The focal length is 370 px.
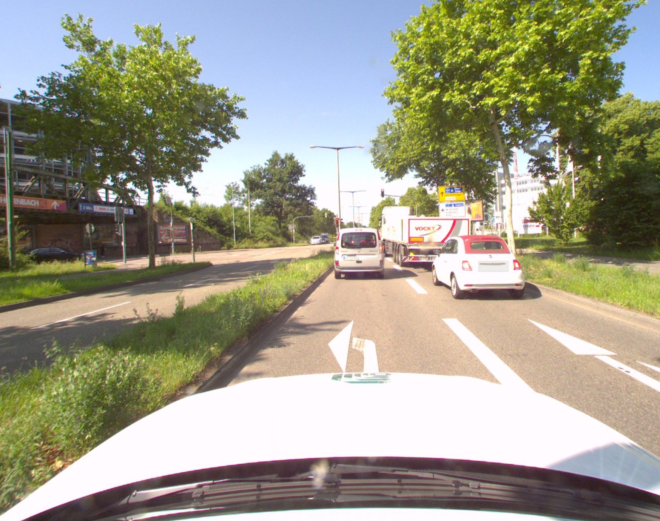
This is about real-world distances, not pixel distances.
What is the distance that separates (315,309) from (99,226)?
1968 inches

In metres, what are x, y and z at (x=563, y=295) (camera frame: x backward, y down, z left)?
(-8.08, 0.78, -5.36)

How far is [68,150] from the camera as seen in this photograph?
19320 mm

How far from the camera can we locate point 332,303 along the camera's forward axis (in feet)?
27.5

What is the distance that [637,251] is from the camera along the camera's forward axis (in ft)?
54.3

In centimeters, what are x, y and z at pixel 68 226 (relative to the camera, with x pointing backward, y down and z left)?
(-4715, -431, 3183)

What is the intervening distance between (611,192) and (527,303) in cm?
1435

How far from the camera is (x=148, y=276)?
1733 cm

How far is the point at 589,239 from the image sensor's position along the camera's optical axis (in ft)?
69.1

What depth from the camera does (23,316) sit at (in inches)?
372

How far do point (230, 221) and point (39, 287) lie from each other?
172 ft

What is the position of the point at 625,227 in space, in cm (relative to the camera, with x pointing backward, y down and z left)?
(-1718, -161, -1480)

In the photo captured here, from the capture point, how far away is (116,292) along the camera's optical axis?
13469mm

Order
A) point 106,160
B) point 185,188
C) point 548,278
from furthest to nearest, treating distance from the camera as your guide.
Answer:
1. point 185,188
2. point 106,160
3. point 548,278

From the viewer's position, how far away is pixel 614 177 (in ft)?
54.3

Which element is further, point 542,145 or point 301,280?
point 542,145

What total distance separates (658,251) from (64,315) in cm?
2140

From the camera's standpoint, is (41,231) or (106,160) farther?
(41,231)

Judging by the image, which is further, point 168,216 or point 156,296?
point 168,216

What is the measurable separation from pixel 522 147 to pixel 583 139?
250 centimetres

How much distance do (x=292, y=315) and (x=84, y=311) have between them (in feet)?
19.2

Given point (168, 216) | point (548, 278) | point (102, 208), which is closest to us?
point (548, 278)

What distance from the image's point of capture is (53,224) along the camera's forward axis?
4759 centimetres
